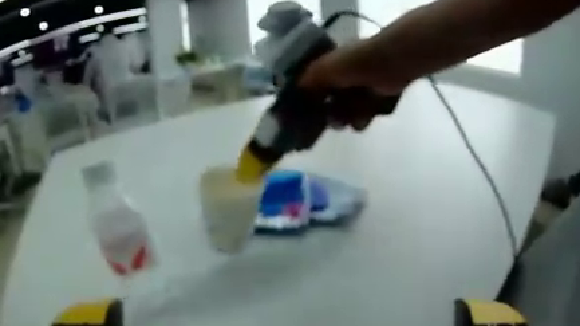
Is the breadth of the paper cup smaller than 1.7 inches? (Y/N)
N
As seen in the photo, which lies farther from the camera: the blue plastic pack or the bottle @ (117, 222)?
The blue plastic pack
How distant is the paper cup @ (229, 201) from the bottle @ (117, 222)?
4.6 inches
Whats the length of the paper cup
3.5 inches
